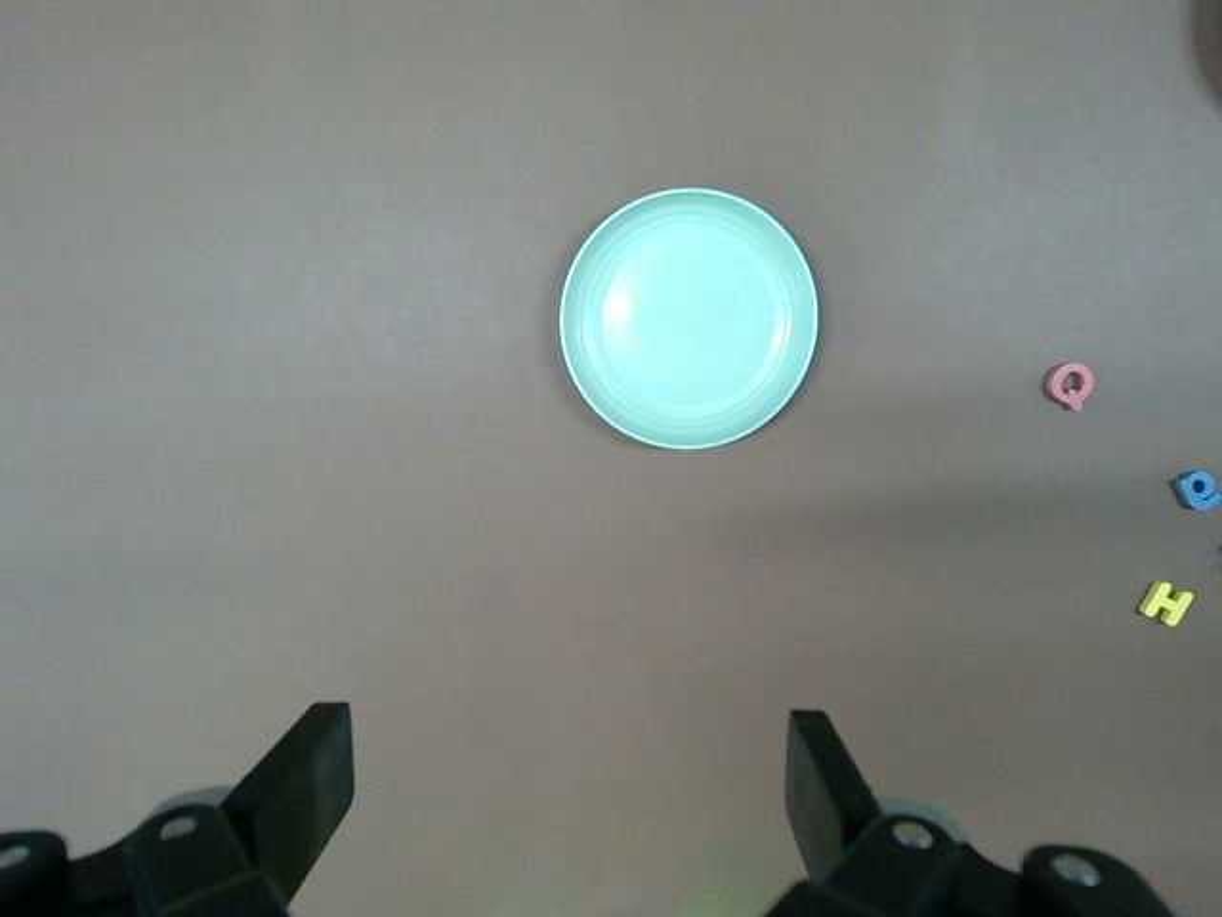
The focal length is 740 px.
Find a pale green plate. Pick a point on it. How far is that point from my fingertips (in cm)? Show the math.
Where the fingertips would meet: pixel (570, 746), depth ≈ 16.4 cm
Pale green plate: pixel (690, 304), depth ≈ 59.1 cm
Forward = object depth − fingertip depth = 59.1 − 16.4 = 42.7 cm
Right of the fingertips ≈ 6.9 cm
Down from the fingertips ≈ -19.2 cm
Straight-line distance = √(forward² + right² + down²) = √(42.7² + 6.9² + (-19.2)²) = 47.3 cm
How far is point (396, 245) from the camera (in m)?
0.597
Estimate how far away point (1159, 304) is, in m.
0.580
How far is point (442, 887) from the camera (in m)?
0.693
